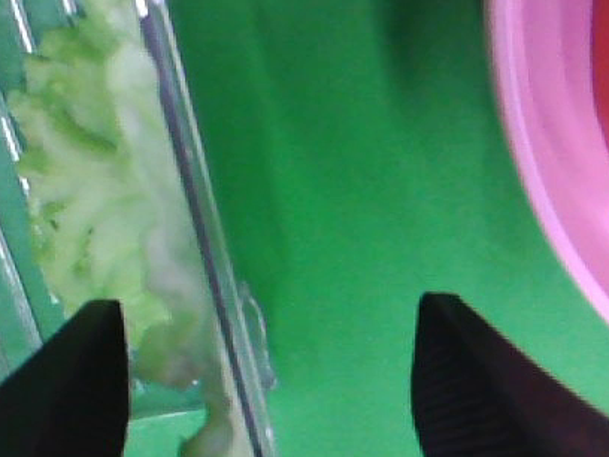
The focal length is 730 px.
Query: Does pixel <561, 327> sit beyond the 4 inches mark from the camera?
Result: yes
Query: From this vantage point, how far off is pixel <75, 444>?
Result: 0.094 meters
